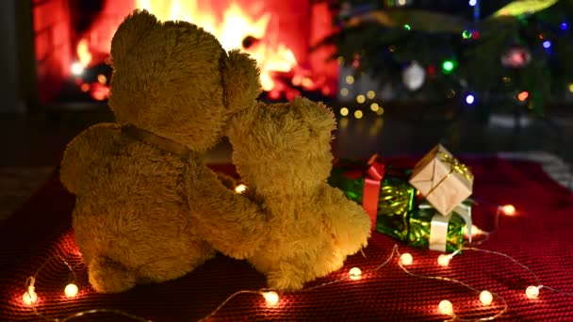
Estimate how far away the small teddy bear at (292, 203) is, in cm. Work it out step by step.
Opposite edges: (273, 103), (300, 288)
Actual size ≈ 30.2 cm
Size in pixels = √((300 - 273)² + (288 - 103)²) = 187 px
Focal length ≈ 540 px
Distance from the camera = focal length · actual size / size in pixels = 540 · 30.2 / 187 = 87.2 cm
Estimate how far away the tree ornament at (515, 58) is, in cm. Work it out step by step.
Opposite edges: (500, 57), (531, 57)
Actual size ≈ 10.8 cm
Size in pixels = 531 - 500 = 31 px
Distance from the camera = focal length · actual size / size in pixels = 540 · 10.8 / 31 = 188.1 cm
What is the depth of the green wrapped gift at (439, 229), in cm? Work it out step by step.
Opposite edges: (408, 226), (472, 226)
Actual size ≈ 12.6 cm
Size in pixels = 472 - 408 = 64 px
Distance from the camera = focal length · actual size / size in pixels = 540 · 12.6 / 64 = 106.3 cm
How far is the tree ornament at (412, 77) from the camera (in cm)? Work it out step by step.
Opposite edges: (405, 86), (423, 68)
Actual size ≈ 10.4 cm
Size in pixels = √((423 - 405)² + (86 - 68)²) = 25 px
Distance from the camera = focal length · actual size / size in pixels = 540 · 10.4 / 25 = 224.6 cm
